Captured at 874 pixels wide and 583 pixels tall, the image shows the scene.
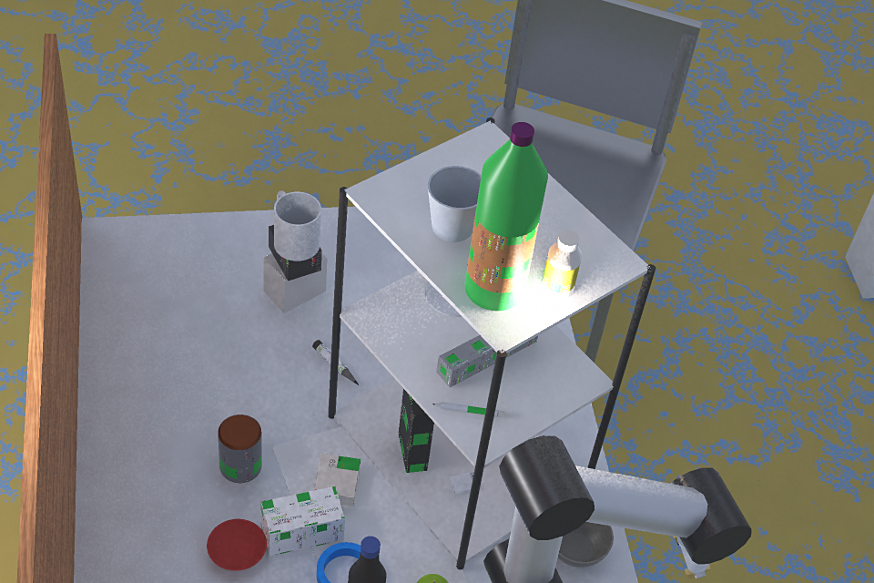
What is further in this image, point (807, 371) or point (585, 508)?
point (807, 371)

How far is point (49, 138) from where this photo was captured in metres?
2.386

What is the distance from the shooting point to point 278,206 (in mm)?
2638

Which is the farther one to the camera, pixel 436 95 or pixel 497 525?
pixel 436 95

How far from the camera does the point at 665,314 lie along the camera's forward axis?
3.775 metres

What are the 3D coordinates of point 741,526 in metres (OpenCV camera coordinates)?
(0.451, 0.348, 2.133)

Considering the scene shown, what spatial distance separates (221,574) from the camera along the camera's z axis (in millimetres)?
2405

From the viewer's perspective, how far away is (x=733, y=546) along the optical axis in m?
2.175

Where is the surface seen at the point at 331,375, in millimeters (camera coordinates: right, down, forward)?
(-185, 148, 2534)

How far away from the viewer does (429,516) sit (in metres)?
2.504

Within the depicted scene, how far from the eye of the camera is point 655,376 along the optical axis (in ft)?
11.929

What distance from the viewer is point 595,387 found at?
7.721ft

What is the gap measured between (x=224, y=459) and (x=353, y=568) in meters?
0.358

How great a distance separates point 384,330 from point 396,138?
1803 millimetres

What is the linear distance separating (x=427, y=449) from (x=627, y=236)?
100.0 centimetres

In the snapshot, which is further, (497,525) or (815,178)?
(815,178)

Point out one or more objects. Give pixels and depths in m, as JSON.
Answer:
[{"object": "can", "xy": [239, 448], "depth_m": 2.443}, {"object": "box", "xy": [302, 520], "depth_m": 2.403}]

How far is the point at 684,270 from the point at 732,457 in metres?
0.607
